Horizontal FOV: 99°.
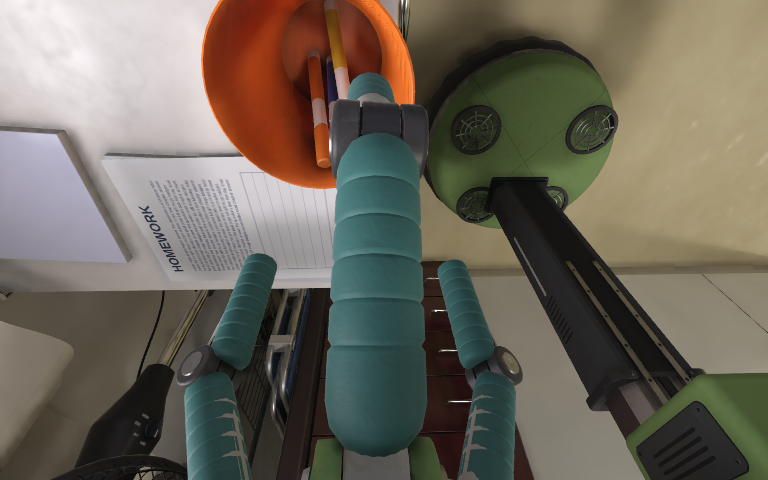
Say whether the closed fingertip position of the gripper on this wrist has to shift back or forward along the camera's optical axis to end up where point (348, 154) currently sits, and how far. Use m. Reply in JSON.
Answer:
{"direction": "back", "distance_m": 0.080}

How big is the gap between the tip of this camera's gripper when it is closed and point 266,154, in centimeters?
17.7

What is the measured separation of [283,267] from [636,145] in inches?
52.53

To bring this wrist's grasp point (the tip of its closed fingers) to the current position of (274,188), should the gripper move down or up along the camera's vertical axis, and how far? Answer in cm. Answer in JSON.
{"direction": "up", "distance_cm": 6.3}

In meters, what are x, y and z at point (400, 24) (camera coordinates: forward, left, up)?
(0.349, -0.018, 0.230)

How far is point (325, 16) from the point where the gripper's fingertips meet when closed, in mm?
290

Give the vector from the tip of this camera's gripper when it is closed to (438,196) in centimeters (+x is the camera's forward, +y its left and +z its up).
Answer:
(101.7, -20.0, 14.9)

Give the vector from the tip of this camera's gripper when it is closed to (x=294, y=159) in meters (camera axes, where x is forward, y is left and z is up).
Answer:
(0.157, 0.070, 0.067)

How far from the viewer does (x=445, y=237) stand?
1.437 meters

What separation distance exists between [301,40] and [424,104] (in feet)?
2.698

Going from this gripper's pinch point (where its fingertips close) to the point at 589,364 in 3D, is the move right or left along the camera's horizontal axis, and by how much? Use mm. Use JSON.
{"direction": "right", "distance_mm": 361}

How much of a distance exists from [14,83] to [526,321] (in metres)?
1.438

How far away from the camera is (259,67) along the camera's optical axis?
0.292 meters

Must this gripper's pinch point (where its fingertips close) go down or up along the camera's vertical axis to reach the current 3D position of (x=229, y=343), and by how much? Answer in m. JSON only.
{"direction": "down", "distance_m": 0.039}

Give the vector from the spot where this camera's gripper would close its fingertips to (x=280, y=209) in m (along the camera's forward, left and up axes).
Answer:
(0.317, 0.133, 0.038)

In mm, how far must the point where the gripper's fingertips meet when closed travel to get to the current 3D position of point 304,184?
155

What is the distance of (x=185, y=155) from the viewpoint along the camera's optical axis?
0.407 metres

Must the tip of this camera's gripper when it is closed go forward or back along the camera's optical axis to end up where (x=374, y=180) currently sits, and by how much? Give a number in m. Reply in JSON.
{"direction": "back", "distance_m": 0.083}

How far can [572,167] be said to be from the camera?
97.7 cm

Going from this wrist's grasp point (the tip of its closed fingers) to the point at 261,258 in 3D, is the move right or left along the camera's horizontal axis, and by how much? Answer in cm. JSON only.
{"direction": "left", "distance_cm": 4.3}
